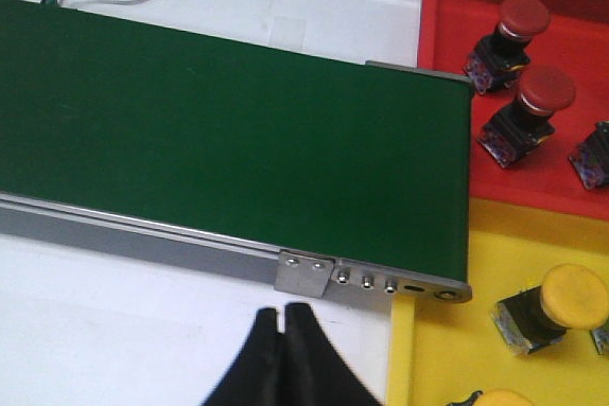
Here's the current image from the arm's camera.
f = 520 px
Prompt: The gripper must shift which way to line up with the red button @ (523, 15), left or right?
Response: Right

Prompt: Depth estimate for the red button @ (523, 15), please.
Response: ~0.388 metres

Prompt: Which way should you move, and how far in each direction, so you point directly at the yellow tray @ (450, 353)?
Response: Right: 0.111 metres; down: 0.143 metres

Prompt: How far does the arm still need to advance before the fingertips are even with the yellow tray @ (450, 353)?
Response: ~0.189 metres

